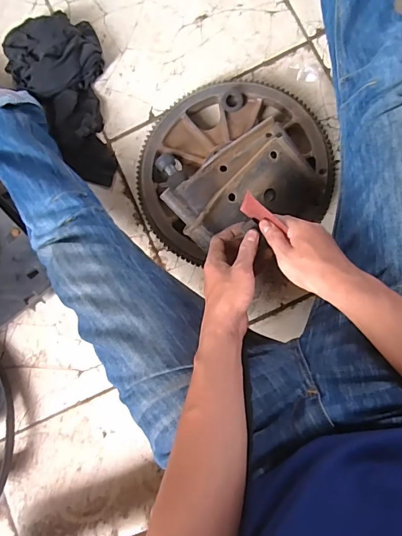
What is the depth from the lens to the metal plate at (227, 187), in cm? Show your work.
Edges: (185, 234), (302, 155)
Actual size parallel to the image plane ≈ 21.1 cm
Apparent size = √((302 - 185)² + (234 - 155)²) = 141 px
Focal length ≈ 410 px
Distance from the camera = focal length × actual size / apparent size = 410 × 21.1 / 141 = 61.4 cm
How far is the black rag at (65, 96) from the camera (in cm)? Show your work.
Edges: (11, 29), (112, 183)
Actual size parallel to the image plane ≈ 33.1 cm
Apparent size = √((112 - 11)² + (183 - 29)²) = 184 px
Distance from the camera = focal length × actual size / apparent size = 410 × 33.1 / 184 = 73.8 cm
